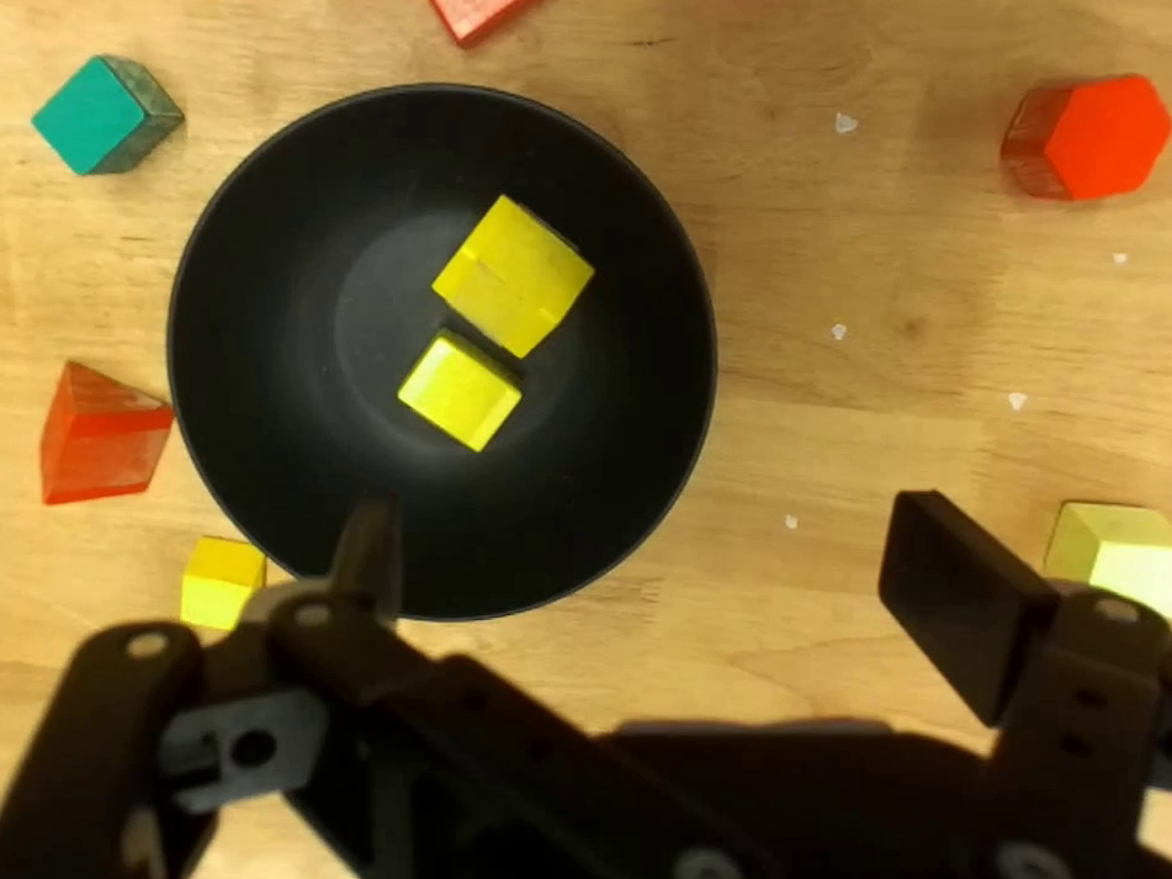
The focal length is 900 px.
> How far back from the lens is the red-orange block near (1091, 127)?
276 millimetres
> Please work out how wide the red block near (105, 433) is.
42 millimetres
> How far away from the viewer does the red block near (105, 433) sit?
334 millimetres
